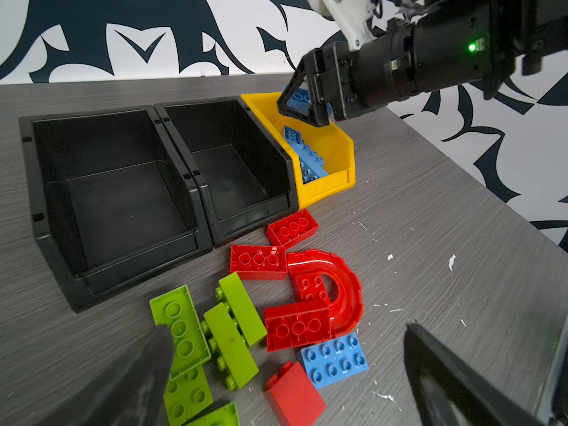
The spot at pixel (128,136) vs the spot at pixel (526,147), which is nearer the lens?
Answer:
the spot at pixel (128,136)
Checking: how far is the spot at pixel (302,349) from my camera right now?
Answer:
0.236 m
Tell me the distance between the camera and the spot at pixel (222,258).
Answer:
0.290 m
